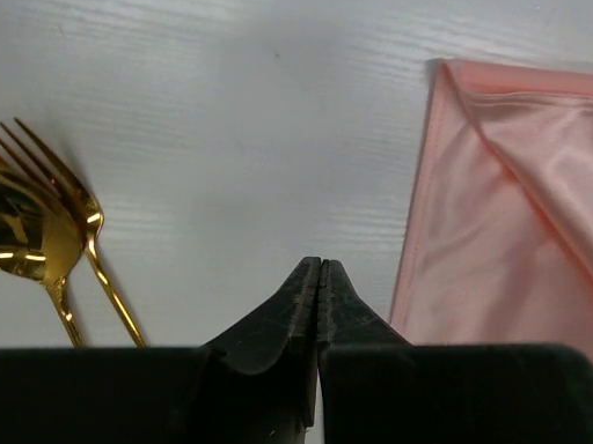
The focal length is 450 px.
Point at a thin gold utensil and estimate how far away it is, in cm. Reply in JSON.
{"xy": [20, 228], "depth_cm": 17.2}
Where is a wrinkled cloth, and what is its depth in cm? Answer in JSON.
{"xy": [558, 220], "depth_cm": 24.2}
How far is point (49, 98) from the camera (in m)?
0.183
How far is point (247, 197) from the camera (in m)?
0.211
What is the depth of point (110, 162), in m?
0.195
